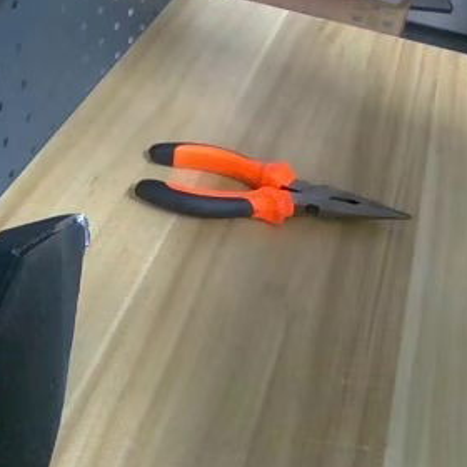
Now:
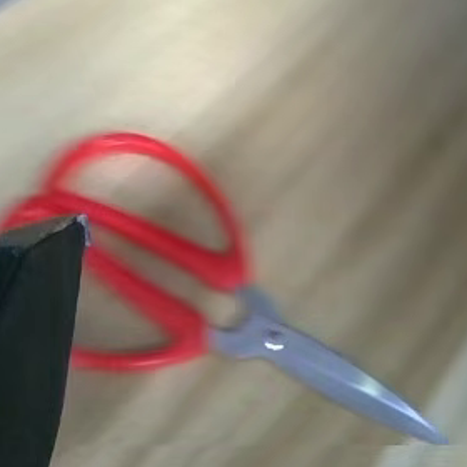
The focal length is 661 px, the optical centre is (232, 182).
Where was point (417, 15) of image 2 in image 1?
[190, 393]
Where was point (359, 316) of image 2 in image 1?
out of view
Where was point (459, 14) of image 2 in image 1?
[231, 375]
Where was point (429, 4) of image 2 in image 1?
[199, 374]
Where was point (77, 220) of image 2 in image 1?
on the gripper
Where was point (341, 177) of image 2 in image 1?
out of view
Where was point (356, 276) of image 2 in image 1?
out of view
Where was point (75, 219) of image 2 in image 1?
on the gripper
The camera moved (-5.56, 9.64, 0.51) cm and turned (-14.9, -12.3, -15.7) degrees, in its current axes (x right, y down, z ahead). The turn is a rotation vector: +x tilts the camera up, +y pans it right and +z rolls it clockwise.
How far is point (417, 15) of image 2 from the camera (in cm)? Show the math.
In image 1: (190, 393)
Lens distortion: small
Corrected for the turn = (190, 393) rotated by (14.9, 12.3, 15.7) degrees = (300, 217)
Shift in y = 217 - 15 = 202 px
Pixels from centre = 217 - 182 = 35 px
Depth = (focal length * move down - pixels from centre * move ahead) / shift = (661 * 9.64 - 35 * 0.51) / 202 = (6372.04 - 17.85) / 202 = 6354.19 / 202 = 31.5 cm
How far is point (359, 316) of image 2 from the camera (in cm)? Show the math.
In image 1: out of view, so can't triangulate
Estimated depth ≈ 23.6 cm
